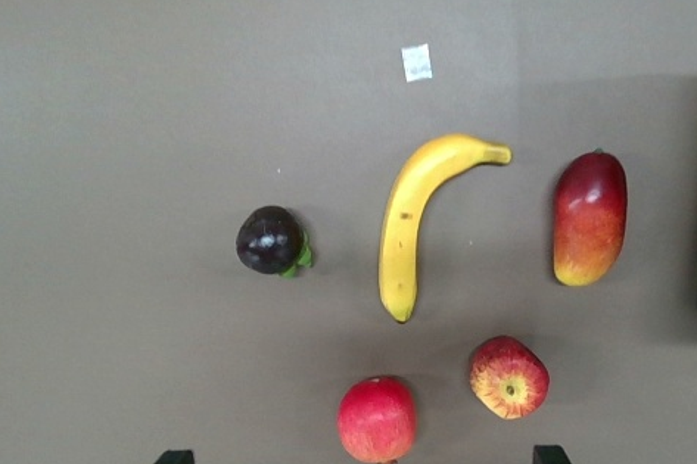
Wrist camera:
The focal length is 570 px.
(1) How much is the width of the red apple at x=509, y=374 (cm)? Answer in a sentence.
Solution: To fit around the red apple at x=509, y=374, the fingers should spread 7.3cm.
